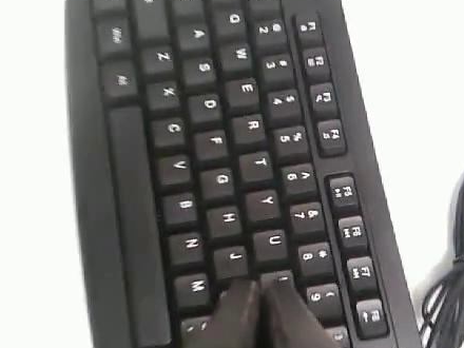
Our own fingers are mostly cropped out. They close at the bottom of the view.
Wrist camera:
alignment offset from the tool axis to the keyboard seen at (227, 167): 1.3 centimetres left, then 0.1 centimetres up
